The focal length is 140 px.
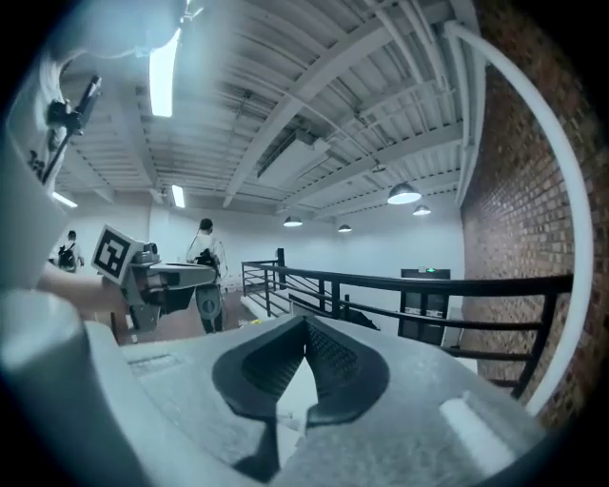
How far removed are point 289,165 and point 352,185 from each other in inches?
92.56

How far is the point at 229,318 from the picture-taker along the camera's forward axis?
238.1cm

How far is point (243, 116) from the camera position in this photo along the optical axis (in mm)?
1469

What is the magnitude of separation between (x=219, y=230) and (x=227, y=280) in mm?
1608

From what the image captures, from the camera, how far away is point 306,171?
2607 millimetres

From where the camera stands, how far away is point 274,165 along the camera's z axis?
2.279 meters

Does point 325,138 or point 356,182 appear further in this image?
point 356,182

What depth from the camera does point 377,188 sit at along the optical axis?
13.325 feet

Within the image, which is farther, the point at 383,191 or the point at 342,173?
the point at 383,191

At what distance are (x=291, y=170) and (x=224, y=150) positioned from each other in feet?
4.243

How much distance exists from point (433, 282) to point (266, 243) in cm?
496.2

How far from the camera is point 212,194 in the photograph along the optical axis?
3.790 metres

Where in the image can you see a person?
(206, 255)

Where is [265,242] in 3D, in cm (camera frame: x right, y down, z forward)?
(-149.5, -9.4, 506.4)

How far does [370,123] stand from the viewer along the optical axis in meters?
1.599

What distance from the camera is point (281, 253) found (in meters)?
4.096

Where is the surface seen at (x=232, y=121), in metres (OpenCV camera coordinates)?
(-1.037, -1.739, 1.514)
